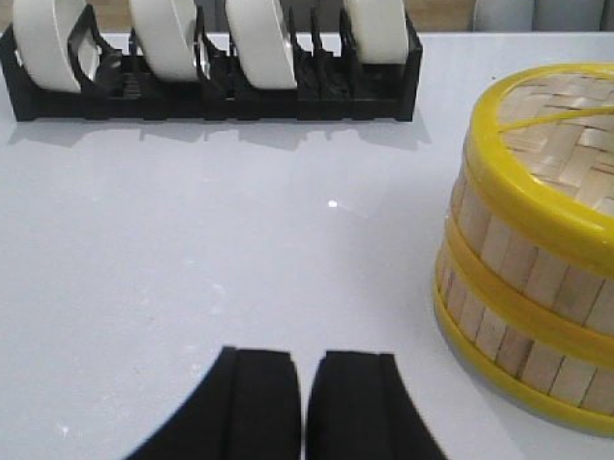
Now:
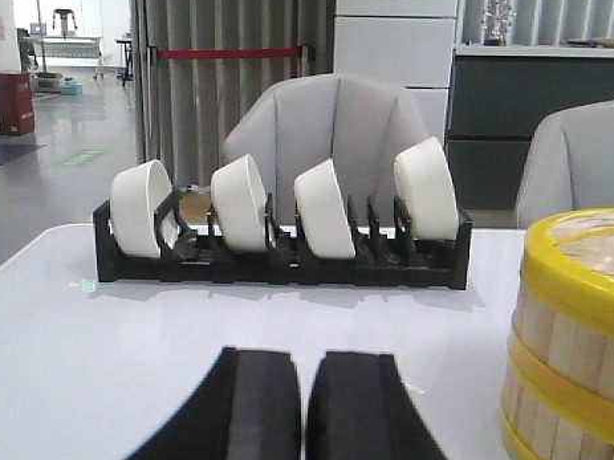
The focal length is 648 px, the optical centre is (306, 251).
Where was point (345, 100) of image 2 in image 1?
out of view
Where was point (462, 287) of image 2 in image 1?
[408, 118]
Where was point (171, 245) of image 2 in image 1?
[92, 76]
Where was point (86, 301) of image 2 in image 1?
[6, 148]
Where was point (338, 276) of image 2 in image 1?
[279, 109]
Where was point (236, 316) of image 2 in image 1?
[171, 164]
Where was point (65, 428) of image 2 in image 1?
[2, 316]
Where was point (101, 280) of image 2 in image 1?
[19, 119]
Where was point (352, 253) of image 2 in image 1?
[293, 84]
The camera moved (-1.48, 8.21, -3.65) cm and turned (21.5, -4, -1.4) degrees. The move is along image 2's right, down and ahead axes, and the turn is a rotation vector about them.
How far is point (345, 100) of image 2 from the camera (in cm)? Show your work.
Same point in image 1: out of view, so can't triangulate
Depth by eye ≈ 157.4 cm
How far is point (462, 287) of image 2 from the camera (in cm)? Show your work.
Same point in image 1: (408, 118)
Lens distortion: small
With the camera's turn undone = (408, 118) rotated by (-21.5, 4, 1.4) degrees = (455, 367)
Disparity in y = 367 − 287 = 80 px
Pixels from centre = 367 − 251 = 116 px
Depth = (focal length × move down − pixels from centre × move ahead) / disparity = (648 × 8.21 − 116 × (-3.65)) / 80 = (5320.08 − (-423.4)) / 80 = 5743.48 / 80 = 71.8 cm
